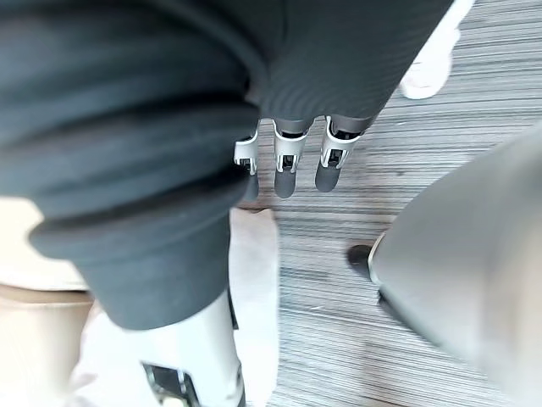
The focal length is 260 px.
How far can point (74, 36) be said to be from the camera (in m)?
0.04

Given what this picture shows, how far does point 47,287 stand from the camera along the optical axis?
1.069 feet

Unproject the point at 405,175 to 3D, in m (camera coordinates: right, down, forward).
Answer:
(0.296, -0.079, 0.535)

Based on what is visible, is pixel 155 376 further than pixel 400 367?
No

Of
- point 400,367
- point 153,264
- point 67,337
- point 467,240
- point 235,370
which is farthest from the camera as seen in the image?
point 400,367

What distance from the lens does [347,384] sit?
50.6 centimetres

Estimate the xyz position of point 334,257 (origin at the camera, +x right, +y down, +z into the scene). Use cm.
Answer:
(15.2, 9.6, 55.3)

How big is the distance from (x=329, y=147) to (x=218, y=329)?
0.11 metres

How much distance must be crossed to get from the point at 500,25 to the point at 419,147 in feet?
1.06

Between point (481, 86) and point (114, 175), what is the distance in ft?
2.36

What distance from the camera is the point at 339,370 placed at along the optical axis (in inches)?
20.26

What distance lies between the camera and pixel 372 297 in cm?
52.0

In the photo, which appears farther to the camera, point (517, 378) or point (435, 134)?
point (435, 134)

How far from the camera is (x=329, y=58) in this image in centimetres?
6.4

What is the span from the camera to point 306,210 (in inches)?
23.34

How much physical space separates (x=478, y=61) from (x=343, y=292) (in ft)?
1.85

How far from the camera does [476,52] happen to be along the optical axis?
21.17 inches

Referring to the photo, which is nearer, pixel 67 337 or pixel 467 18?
pixel 67 337

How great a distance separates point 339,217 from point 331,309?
19.5 cm

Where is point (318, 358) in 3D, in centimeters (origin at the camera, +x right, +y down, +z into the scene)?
(11.3, 30.2, 53.0)

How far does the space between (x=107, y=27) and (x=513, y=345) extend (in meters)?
0.14

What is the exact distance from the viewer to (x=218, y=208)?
0.06 m

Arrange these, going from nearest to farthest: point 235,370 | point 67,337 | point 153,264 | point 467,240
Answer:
point 153,264, point 235,370, point 467,240, point 67,337
